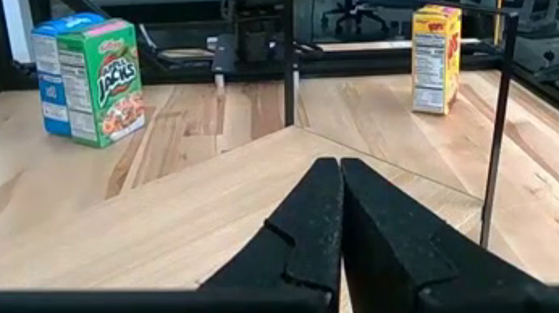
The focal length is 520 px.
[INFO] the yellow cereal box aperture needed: 5.8 centimetres.
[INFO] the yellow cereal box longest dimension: 13.0 centimetres.
